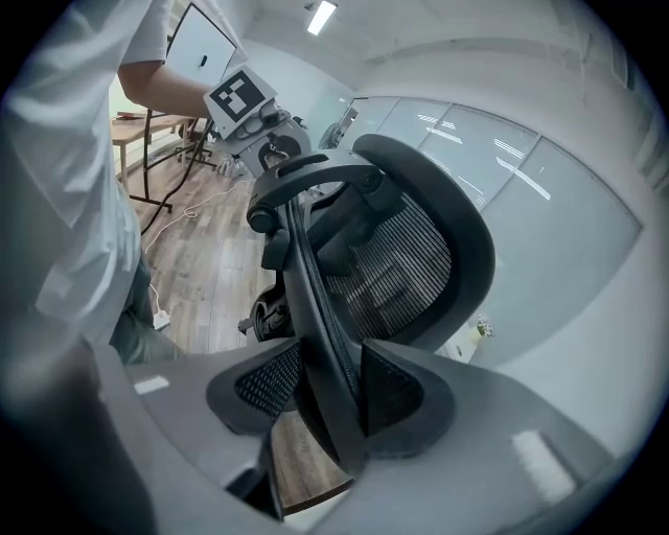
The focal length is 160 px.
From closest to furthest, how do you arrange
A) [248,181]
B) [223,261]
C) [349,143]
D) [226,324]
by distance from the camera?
[226,324] < [223,261] < [248,181] < [349,143]

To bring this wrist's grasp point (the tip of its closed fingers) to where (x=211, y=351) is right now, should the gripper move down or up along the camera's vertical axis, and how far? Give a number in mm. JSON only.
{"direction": "down", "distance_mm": 455}

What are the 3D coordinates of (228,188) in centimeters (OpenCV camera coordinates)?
(-138.2, -100.7, 177.9)

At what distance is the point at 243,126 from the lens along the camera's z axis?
169 mm

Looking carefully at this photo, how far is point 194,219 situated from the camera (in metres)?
1.206

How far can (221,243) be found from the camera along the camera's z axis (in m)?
1.216

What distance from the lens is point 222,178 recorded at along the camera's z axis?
185.7cm

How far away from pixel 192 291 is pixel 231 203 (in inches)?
47.80

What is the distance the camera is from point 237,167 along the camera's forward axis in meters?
1.932

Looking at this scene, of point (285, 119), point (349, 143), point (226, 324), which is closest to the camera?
point (285, 119)

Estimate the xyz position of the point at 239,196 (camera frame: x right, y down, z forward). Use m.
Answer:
(-1.184, -0.863, 1.783)

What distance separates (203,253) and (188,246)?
0.151 metres

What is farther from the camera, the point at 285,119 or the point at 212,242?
the point at 212,242

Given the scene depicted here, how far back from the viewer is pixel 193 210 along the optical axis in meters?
1.260

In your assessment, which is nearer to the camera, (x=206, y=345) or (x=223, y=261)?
(x=206, y=345)

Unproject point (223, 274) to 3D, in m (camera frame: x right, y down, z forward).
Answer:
(-0.825, 0.077, 1.064)

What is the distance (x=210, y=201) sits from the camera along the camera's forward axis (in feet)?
4.814

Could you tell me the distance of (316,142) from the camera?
145.73 inches

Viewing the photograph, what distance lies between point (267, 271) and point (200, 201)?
117.0 centimetres

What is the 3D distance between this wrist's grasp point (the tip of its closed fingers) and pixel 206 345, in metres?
1.043

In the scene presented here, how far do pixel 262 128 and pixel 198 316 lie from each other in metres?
1.092

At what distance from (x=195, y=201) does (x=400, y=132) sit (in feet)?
8.998

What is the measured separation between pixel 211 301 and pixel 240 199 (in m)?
1.428

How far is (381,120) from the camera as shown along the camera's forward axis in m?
2.091

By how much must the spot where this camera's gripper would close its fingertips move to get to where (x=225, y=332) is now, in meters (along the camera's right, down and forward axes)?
(-0.657, 0.374, 0.726)

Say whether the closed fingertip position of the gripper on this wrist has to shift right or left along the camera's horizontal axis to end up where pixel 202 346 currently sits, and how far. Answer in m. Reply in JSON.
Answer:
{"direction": "left", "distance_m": 0.747}

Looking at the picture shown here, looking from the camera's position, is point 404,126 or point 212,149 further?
point 212,149
